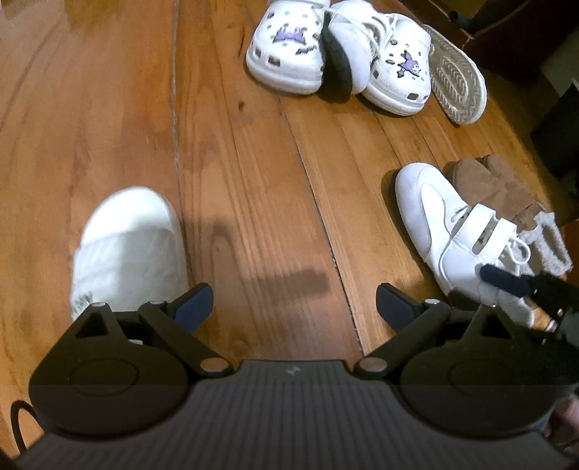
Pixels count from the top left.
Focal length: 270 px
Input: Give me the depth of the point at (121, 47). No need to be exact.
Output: ~0.32 m
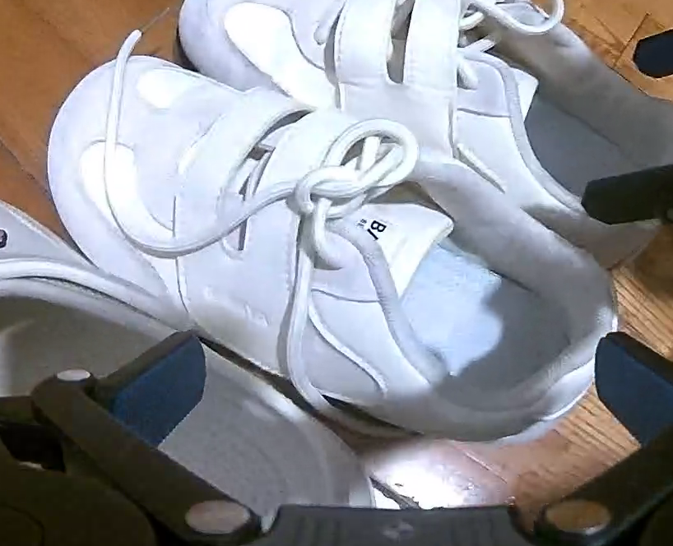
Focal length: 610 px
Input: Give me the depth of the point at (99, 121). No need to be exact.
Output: ~0.27 m
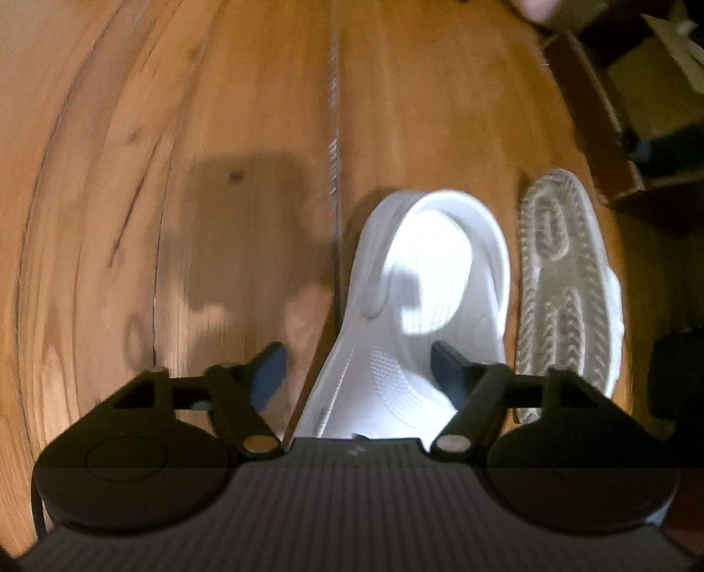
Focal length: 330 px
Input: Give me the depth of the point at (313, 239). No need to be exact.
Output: ~0.25 m
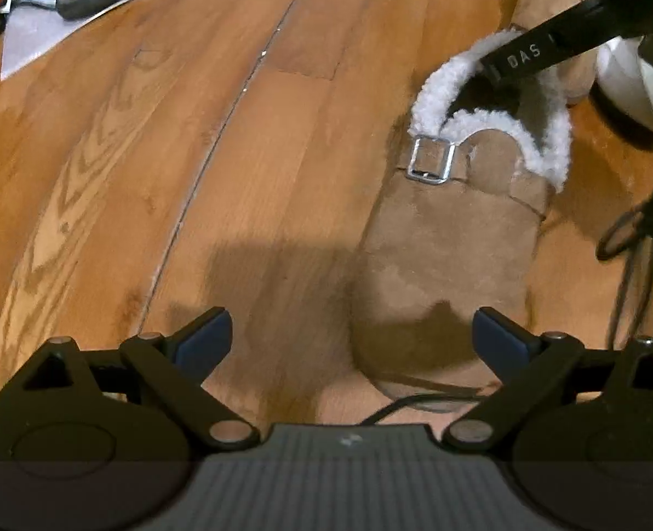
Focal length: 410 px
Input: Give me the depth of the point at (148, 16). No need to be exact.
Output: ~0.35 m
